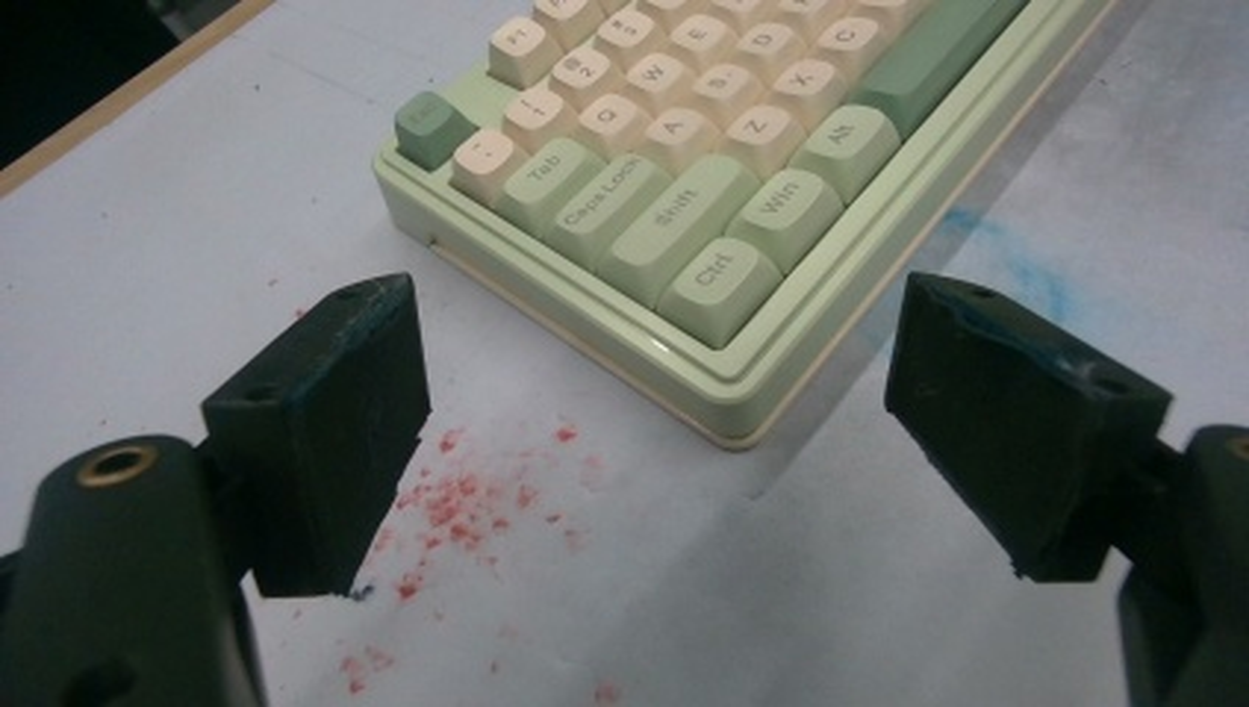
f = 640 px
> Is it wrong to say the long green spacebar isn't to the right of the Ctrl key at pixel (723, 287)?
yes
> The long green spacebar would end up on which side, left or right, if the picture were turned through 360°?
right
